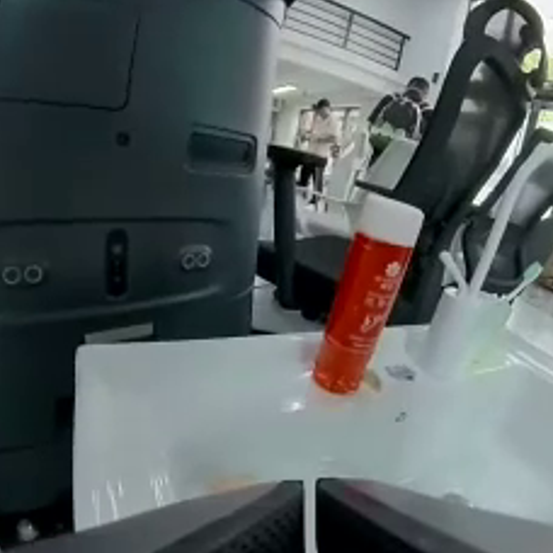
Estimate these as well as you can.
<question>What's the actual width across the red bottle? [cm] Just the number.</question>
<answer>5.7</answer>
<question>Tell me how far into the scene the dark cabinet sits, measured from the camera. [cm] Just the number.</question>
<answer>36.8</answer>
